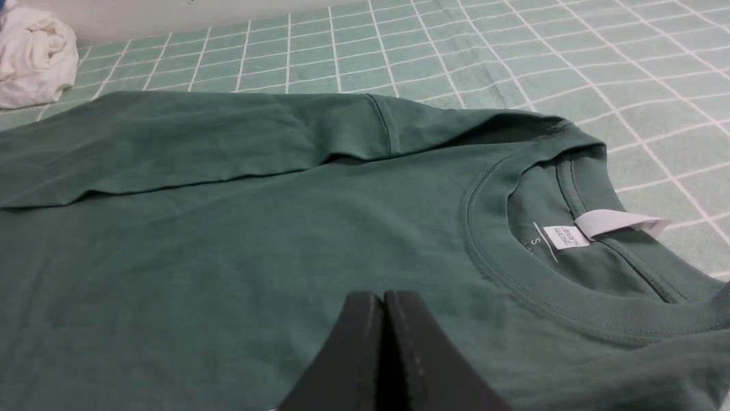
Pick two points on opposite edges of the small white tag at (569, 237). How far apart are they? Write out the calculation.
Real size ≈ 2.0 cm
Opposite edges: (549, 237), (586, 237)
Size in the image = 586 - 549 = 37 px
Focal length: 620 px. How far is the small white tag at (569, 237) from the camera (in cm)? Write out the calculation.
Distance = focal length · real size / size in the image = 620 · 2.0 / 37 = 33.5 cm
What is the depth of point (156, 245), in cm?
39.6
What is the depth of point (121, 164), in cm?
47.8
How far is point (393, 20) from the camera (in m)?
0.68
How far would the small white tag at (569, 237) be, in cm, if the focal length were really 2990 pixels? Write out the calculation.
Distance = focal length · real size / size in the image = 2990 · 2.0 / 37 = 161.6 cm
